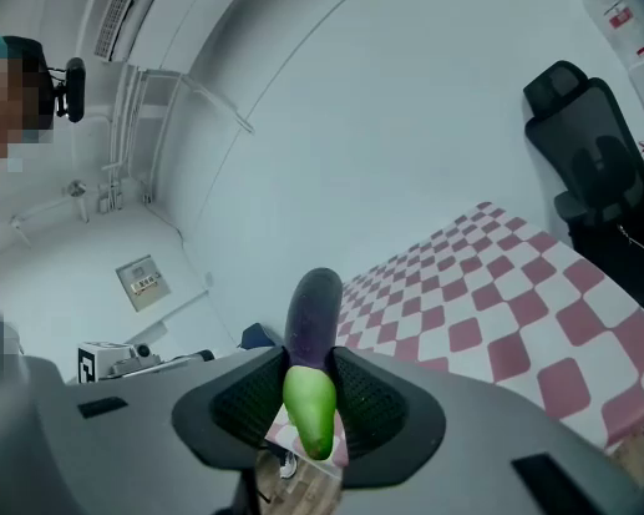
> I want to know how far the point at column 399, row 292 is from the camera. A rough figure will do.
Around 2 ft.
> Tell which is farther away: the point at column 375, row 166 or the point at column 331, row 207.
The point at column 331, row 207.
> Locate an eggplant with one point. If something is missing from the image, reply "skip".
column 314, row 309
